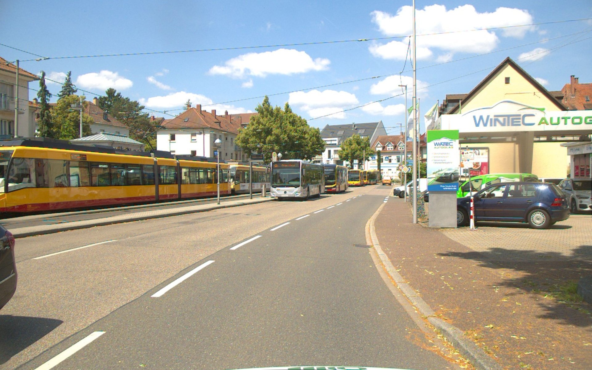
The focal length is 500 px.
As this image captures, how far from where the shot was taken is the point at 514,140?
29563 mm

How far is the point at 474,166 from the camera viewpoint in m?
50.0

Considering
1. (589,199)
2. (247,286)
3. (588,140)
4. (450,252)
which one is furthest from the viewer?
(588,140)

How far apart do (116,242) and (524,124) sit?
58.9ft

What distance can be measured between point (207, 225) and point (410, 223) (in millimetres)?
7126

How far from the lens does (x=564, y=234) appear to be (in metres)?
13.7

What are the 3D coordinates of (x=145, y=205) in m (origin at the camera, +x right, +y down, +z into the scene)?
(-9.64, 1.38, 30.81)

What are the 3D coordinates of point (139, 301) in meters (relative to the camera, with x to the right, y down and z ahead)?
(-2.11, 1.48, 6.48)

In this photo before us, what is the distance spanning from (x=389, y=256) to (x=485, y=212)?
7101 mm

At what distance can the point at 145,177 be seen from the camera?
31989mm

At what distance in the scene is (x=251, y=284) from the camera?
7.53 metres

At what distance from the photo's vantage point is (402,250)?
446 inches

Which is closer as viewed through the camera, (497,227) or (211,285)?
(211,285)

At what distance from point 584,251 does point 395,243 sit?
428cm

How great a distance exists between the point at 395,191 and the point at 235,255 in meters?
37.6

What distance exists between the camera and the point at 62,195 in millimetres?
23597

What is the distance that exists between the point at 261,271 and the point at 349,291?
2.04 m

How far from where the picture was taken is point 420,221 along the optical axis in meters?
17.8

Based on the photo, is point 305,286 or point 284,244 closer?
point 305,286

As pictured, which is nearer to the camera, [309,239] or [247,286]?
[247,286]

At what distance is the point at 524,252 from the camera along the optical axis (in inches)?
420

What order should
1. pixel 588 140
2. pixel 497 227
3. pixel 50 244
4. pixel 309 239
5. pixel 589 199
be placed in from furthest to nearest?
pixel 588 140, pixel 589 199, pixel 497 227, pixel 309 239, pixel 50 244

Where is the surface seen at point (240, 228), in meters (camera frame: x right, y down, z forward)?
(-1.95, 1.44, 16.25)
